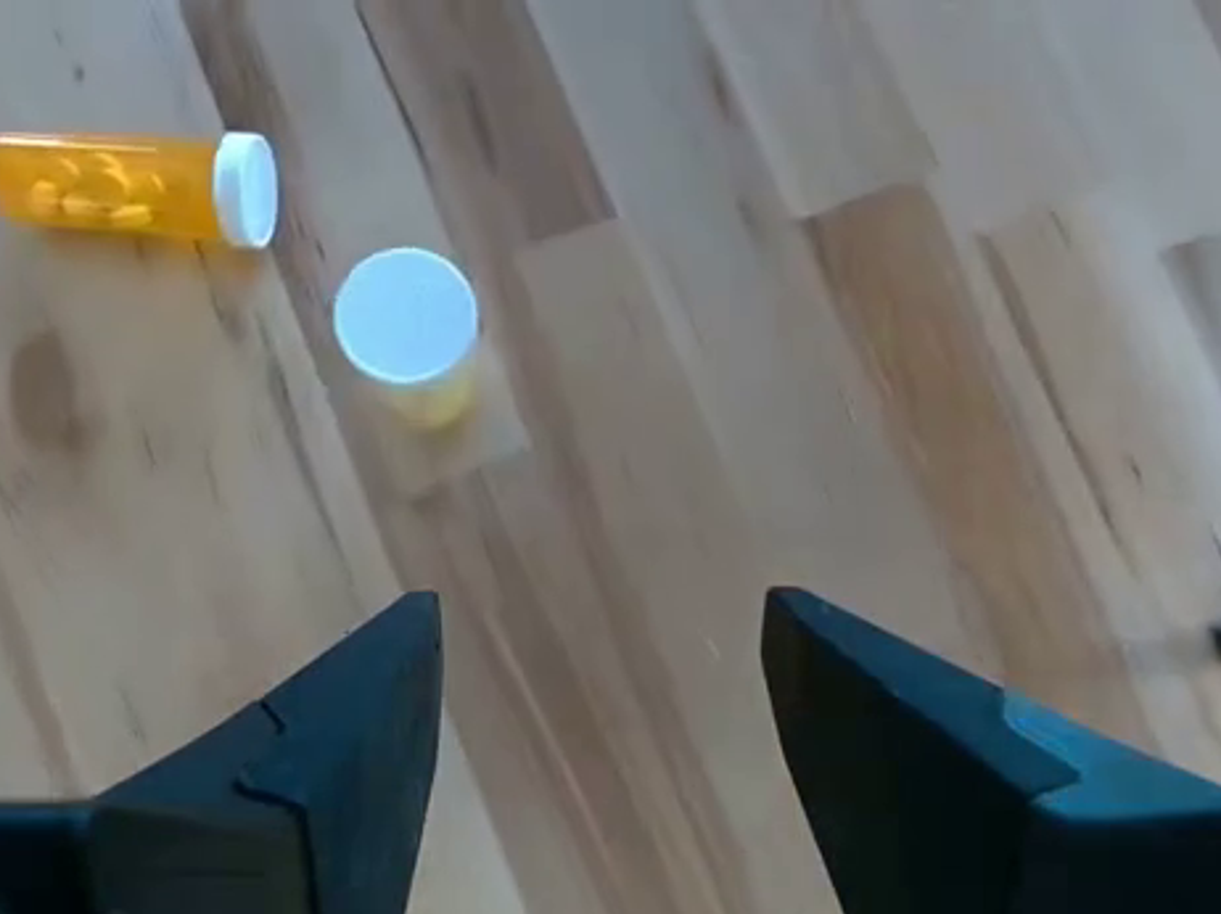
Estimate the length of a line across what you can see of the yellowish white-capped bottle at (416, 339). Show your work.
True span ≈ 2.6 cm
Endpoints: (336, 339), (477, 339)
Span in pixels = 477 - 336 = 141 px
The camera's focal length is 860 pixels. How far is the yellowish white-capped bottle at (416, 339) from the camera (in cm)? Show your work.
Distance = focal length · true span / span in pixels = 860 · 2.6 / 141 = 15.9 cm
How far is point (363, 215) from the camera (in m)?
0.222
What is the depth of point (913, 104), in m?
0.234
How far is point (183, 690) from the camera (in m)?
0.207
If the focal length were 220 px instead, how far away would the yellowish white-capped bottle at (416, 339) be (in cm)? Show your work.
Distance = focal length · true span / span in pixels = 220 · 2.6 / 141 = 4.1 cm
